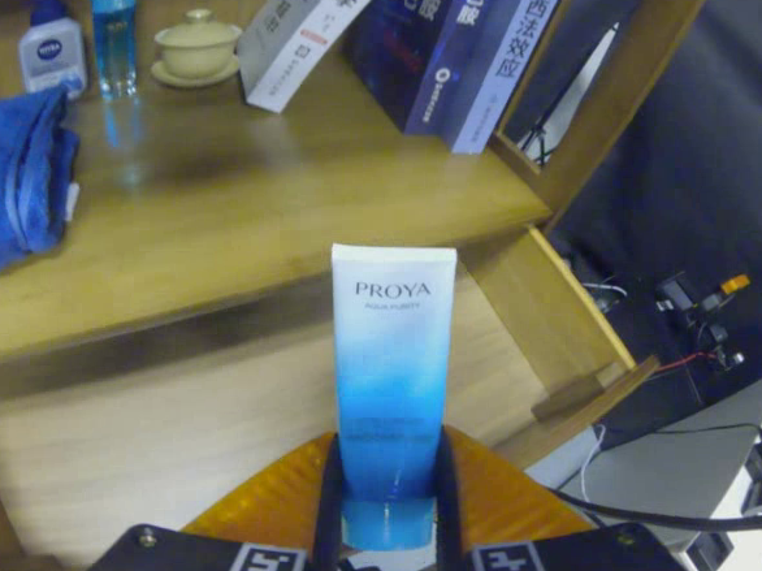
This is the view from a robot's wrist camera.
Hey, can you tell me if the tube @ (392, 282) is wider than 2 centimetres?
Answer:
yes
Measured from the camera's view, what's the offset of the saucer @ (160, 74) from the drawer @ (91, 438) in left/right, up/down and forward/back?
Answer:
0.8 centimetres to the right, 35.4 centimetres up, 7.3 centimetres forward
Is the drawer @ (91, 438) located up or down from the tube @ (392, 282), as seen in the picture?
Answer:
down
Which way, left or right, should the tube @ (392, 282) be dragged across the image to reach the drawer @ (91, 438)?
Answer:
left
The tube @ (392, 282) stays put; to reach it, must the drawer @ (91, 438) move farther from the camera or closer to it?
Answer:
closer
